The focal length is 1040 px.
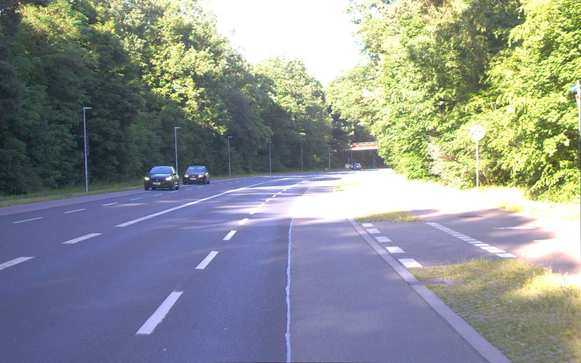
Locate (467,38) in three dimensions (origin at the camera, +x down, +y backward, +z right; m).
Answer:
(-6.71, -50.25, 8.65)

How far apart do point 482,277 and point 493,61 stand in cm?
3650

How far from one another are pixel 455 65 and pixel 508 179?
6.30 metres

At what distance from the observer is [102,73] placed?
73.9 meters

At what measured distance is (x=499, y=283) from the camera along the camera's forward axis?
1321 centimetres

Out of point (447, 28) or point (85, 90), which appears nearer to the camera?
point (447, 28)

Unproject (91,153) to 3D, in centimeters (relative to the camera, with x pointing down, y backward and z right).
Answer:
(-168, -7188, -1367)

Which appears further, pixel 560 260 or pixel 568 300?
pixel 560 260

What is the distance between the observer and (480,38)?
50.4m

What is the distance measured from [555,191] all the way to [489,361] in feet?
85.7

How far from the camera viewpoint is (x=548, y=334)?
9306mm

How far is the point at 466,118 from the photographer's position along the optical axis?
167ft

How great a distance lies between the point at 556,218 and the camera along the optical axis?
27.0 m

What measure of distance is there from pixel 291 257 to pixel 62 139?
49.4 metres

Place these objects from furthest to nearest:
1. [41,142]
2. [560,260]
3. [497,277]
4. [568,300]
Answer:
[41,142] → [560,260] → [497,277] → [568,300]

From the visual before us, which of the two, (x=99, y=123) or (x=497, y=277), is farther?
(x=99, y=123)

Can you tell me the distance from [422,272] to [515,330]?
5.40m

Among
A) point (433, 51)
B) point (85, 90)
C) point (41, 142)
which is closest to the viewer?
point (433, 51)

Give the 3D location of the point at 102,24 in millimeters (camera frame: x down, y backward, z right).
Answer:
(-10917, -74018, -13311)

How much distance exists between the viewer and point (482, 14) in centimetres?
4981

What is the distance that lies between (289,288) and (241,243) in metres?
7.19

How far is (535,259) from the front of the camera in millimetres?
16410

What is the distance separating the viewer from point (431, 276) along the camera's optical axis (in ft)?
47.9
